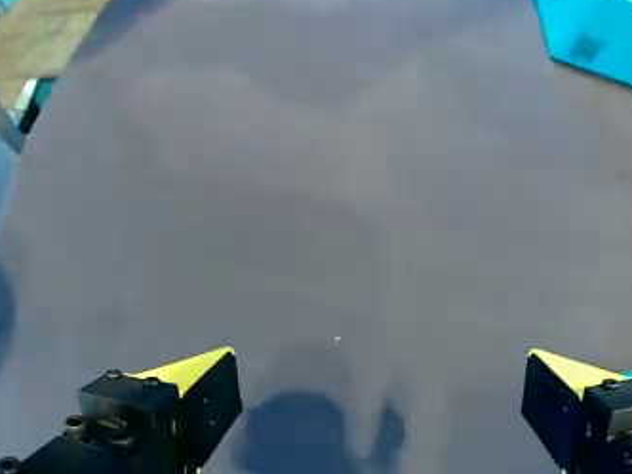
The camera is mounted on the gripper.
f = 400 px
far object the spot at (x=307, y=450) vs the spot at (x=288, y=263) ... The spot at (x=288, y=263)
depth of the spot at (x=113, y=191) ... 368 mm
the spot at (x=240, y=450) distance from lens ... 295 mm
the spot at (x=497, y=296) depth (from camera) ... 334 mm
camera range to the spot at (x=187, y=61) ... 419 mm
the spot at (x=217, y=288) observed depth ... 339 mm
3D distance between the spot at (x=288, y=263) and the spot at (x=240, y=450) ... 166 mm
